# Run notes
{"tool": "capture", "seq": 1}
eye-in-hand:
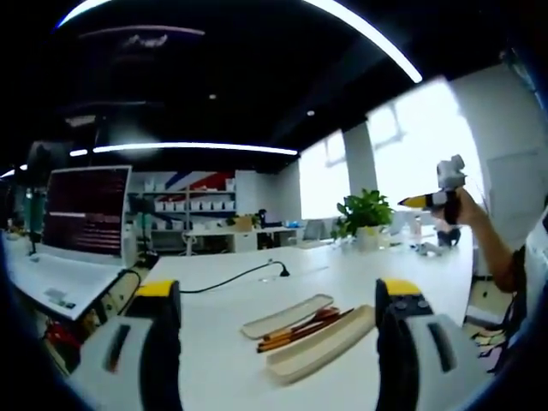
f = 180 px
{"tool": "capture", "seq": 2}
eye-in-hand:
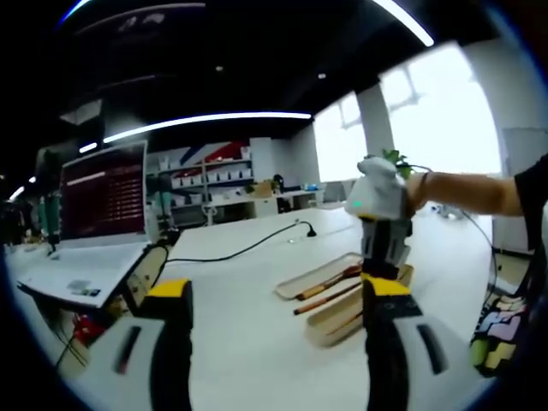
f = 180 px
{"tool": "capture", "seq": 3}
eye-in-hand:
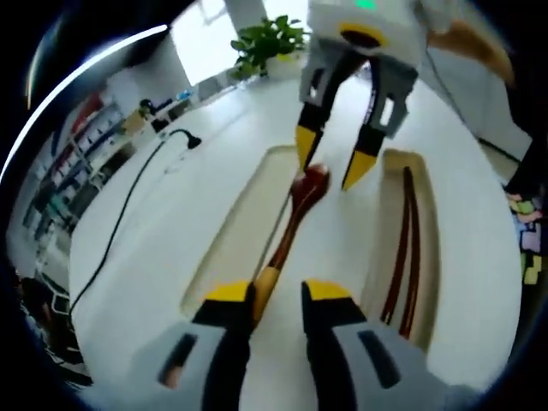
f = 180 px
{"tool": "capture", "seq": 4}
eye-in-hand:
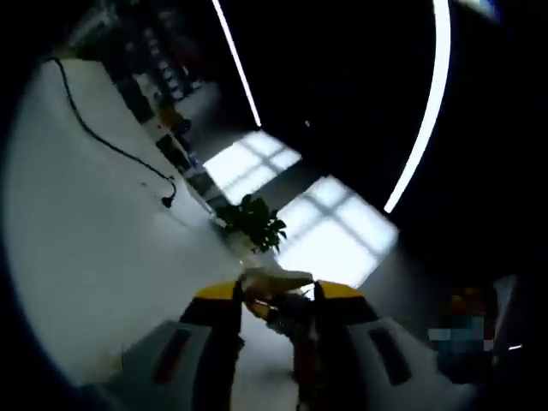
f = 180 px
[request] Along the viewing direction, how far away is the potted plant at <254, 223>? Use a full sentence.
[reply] From where the picture was taken, the potted plant at <254, 223> is about 105.8 cm away.
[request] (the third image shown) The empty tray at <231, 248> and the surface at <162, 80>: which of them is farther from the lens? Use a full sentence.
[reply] Comparing the surface at <162, 80> and the empty tray at <231, 248>, the more distant object is the surface at <162, 80>.
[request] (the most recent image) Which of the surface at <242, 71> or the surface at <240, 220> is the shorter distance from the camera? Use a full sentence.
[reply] Of the surface at <242, 71> and the surface at <240, 220>, nearest the camera position is the surface at <240, 220>.
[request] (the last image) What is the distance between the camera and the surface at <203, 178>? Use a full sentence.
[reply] The picture puts the surface at <203, 178> at a depth of 311.4 cm.
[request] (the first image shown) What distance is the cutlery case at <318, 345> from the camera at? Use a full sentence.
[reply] The cutlery case at <318, 345> appears at a camera distance of 22.4 cm.
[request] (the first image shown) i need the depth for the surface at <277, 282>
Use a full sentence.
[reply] By my estimate, the surface at <277, 282> is 57.3 cm from the camera.
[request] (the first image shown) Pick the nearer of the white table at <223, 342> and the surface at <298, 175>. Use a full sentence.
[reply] Of the surface at <298, 175> and the white table at <223, 342>, the one nearer the lens is the white table at <223, 342>.
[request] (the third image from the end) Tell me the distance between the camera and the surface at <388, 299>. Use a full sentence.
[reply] The surface at <388, 299> appears at a camera distance of 7.5 cm.
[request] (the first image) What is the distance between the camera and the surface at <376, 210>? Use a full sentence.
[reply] The range from the camera to the surface at <376, 210> is 97.2 cm.
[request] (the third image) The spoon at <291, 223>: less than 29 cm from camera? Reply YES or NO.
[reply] YES
